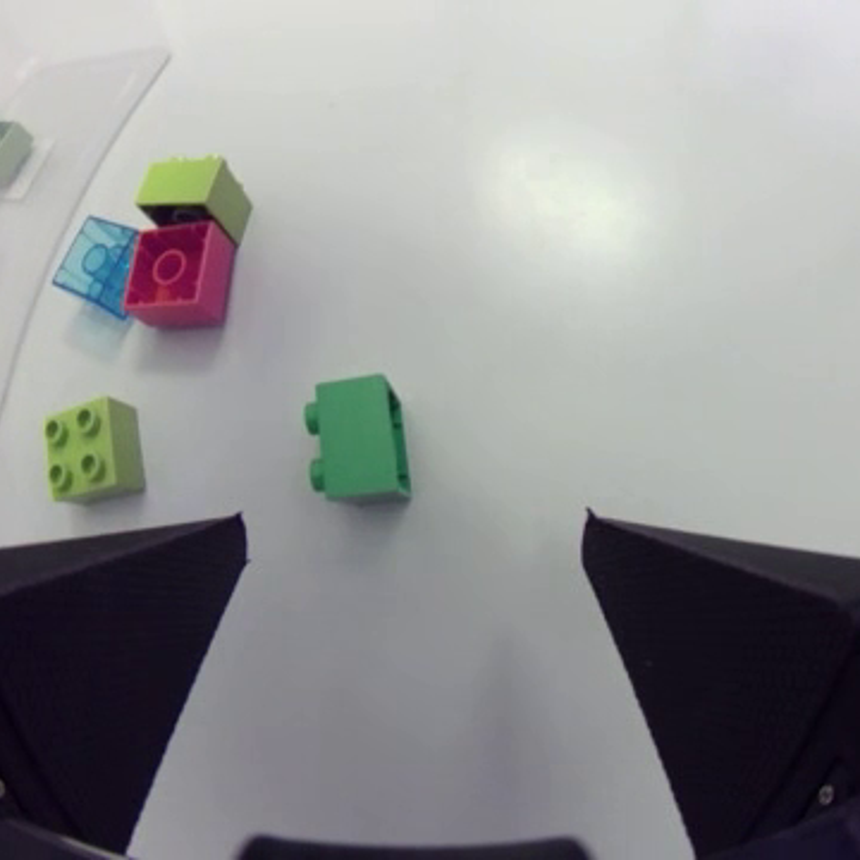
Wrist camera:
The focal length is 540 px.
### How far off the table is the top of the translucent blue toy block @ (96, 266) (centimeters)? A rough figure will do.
About 2 cm

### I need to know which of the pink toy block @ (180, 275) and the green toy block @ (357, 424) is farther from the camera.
The pink toy block

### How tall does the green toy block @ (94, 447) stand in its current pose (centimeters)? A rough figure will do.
About 2 cm

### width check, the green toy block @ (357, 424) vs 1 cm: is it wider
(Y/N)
Y

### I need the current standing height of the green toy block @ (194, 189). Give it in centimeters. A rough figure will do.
About 3 cm

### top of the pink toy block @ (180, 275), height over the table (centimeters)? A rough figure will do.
About 2 cm

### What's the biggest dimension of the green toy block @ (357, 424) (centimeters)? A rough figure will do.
About 3 cm

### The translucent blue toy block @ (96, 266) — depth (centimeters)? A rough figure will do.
About 18 cm

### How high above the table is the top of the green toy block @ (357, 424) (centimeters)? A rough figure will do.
About 3 cm

